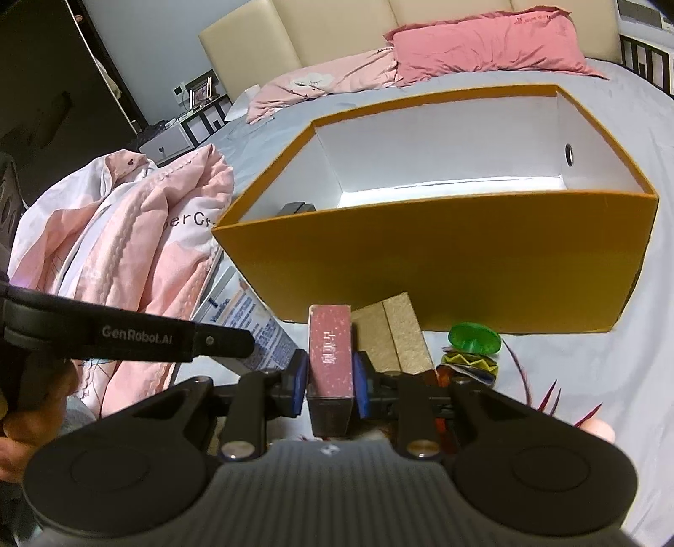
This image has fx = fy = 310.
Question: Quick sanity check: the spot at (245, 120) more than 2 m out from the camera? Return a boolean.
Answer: false

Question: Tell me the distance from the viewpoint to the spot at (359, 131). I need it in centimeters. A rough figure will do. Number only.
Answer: 34

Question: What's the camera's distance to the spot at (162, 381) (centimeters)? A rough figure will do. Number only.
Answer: 29

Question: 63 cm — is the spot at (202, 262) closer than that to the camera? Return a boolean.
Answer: true

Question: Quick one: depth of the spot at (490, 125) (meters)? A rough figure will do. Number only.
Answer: 0.28

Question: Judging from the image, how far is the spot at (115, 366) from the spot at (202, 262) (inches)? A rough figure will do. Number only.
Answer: 7

